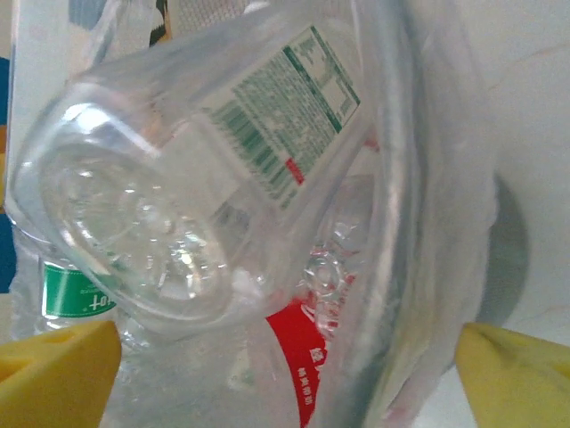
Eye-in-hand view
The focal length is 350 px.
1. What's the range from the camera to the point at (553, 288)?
264 mm
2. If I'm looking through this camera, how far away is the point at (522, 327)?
275 mm
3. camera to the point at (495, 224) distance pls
297 mm
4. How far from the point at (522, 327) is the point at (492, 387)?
246 mm
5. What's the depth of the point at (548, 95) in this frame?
283 mm
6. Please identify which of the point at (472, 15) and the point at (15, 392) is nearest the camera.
the point at (15, 392)
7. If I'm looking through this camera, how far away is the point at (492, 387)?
80 mm
